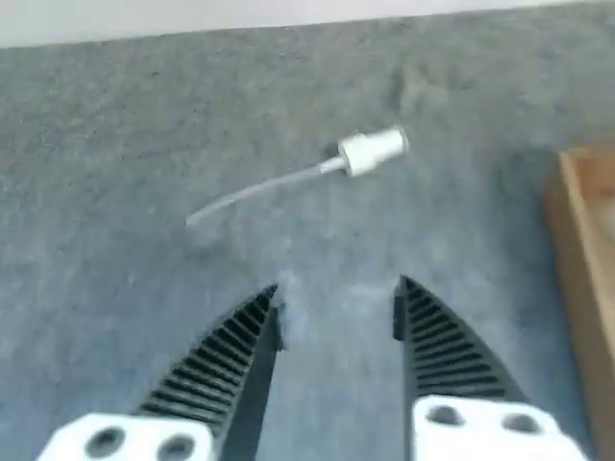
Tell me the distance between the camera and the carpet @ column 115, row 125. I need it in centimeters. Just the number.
32.6

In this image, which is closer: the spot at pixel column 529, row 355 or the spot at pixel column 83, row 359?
spot at pixel column 529, row 355

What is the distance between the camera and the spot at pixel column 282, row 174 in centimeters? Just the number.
28.7

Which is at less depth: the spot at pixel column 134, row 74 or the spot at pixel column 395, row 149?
spot at pixel column 395, row 149

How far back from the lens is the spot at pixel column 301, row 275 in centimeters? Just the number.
25.7

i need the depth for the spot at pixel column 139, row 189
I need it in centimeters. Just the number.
29.9

